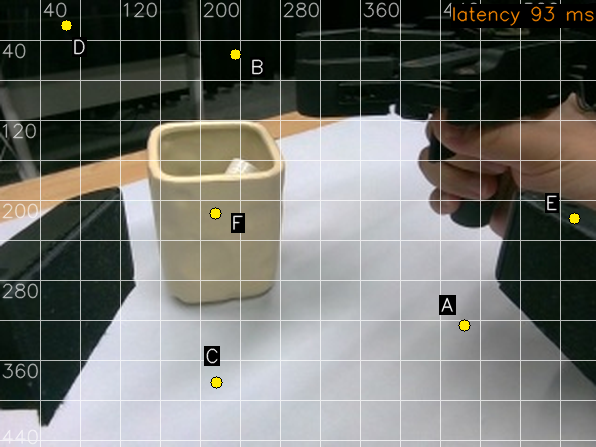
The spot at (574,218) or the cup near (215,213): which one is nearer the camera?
the spot at (574,218)

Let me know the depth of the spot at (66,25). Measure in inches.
roughly 69.3 inches

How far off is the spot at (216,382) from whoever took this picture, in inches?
roughly 9.7 inches

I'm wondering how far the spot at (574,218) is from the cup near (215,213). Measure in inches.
roughly 7.7 inches

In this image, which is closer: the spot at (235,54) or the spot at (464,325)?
the spot at (464,325)

